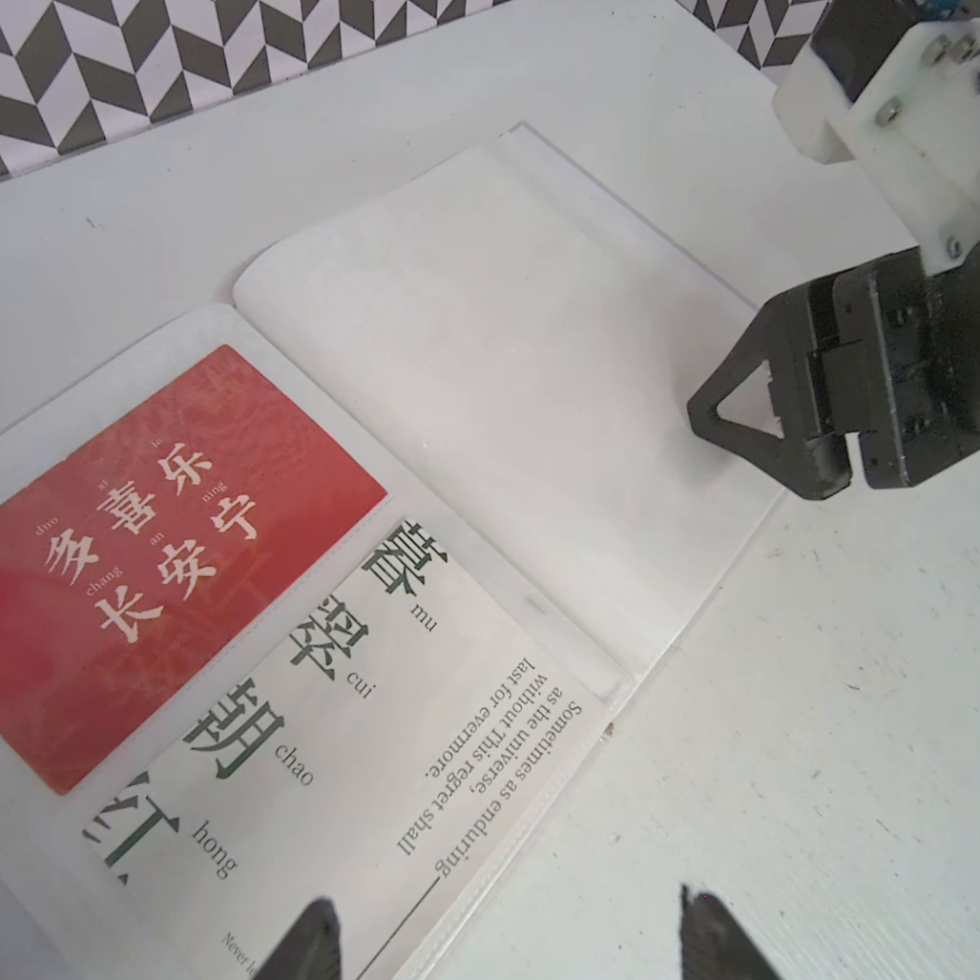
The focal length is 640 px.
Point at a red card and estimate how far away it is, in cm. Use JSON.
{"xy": [73, 608], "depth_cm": 23.8}
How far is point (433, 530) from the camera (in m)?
0.27
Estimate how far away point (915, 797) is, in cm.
26.2
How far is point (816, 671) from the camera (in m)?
0.28
